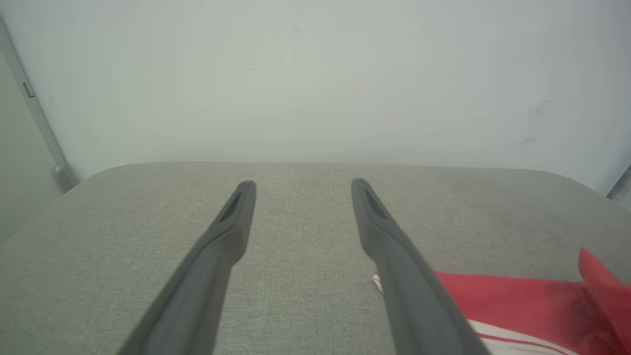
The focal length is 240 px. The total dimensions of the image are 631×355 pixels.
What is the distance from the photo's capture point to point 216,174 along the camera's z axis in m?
0.46

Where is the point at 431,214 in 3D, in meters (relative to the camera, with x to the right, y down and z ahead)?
(0.184, 0.073, 0.379)

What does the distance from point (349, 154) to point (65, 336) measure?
2.124 feet

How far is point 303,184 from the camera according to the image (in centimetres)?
44.1

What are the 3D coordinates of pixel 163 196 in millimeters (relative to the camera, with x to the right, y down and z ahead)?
(-243, 46, 386)

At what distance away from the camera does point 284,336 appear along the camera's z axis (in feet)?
0.72

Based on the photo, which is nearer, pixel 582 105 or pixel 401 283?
pixel 401 283

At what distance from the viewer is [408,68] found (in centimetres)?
61.6

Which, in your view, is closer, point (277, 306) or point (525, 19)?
point (277, 306)

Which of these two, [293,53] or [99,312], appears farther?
[293,53]

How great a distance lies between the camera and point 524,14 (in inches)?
22.49

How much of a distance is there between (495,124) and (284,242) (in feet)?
2.44

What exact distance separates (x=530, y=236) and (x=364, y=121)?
1.451 feet

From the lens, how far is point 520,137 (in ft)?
2.44

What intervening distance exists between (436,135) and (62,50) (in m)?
1.00

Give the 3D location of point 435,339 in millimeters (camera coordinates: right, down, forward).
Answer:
(26, 37, 51)

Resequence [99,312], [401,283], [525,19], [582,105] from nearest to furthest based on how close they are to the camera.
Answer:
[401,283] → [99,312] → [525,19] → [582,105]

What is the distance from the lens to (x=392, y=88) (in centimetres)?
63.9

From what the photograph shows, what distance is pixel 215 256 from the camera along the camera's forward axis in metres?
0.07

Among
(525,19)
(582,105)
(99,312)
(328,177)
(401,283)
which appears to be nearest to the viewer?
(401,283)

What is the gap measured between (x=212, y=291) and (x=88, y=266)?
1.047 ft

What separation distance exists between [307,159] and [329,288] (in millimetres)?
484

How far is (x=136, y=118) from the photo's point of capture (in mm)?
635
